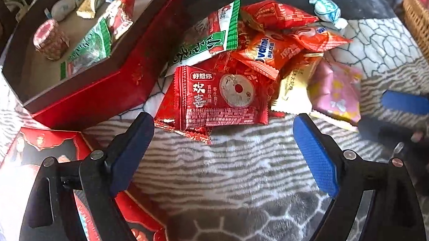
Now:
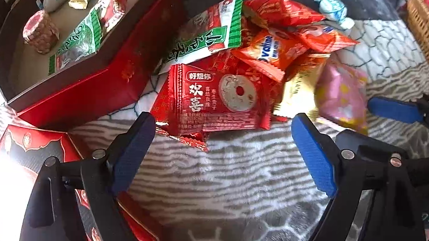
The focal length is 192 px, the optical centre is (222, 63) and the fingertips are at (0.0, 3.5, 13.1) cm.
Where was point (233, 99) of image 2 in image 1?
[232, 96]
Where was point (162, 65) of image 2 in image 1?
[168, 68]
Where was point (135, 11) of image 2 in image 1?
[142, 20]
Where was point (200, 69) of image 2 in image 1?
[202, 70]
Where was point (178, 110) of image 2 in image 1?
[183, 107]
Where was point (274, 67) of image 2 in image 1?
[270, 66]
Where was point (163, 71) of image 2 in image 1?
[169, 73]
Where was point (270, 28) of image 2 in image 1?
[266, 31]
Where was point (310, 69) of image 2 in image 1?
[304, 67]
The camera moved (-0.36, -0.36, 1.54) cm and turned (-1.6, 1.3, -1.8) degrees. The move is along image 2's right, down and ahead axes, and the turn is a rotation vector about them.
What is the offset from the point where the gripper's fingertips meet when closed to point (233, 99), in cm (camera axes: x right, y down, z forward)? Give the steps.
Match in image 1: (232, 96)
Lens distortion: small
With the camera's turn undone = (232, 96) rotated by (1.6, -1.3, 1.8) degrees = (227, 91)
Disparity in y = 91 - 99 = -8 px, too small to triangulate
Depth ≈ 12.8 cm
Right of the camera = (x - centre x) * depth / focal length = (233 - 222) * 12.8 / 192 = 0.7 cm
Down from the camera = (y - centre y) * depth / focal length = (99 - 63) * 12.8 / 192 = 2.4 cm
From the fingertips = (right, down, depth) - fingertips = (0.7, 2.4, 12.8) - (0.0, 3.5, 13.1) = (0.7, -1.1, -0.3) cm
Between the fingers? maybe
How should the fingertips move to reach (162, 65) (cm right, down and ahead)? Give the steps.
Match in image 1: (168, 68)
Lens distortion: small
With the camera's turn undone = (168, 68) rotated by (1.6, -1.3, 1.8) degrees = (163, 61)
Disparity in y = 61 - 65 = -4 px, too small to triangulate
Depth ≈ 16.7 cm
Right of the camera ≈ -5.4 cm
Down from the camera ≈ 0.2 cm
From the fingertips = (right, down, depth) - fingertips = (-5.4, 0.2, 16.7) - (0.0, 3.5, 13.1) = (-5.4, -3.3, 3.6) cm
Between the fingers? no
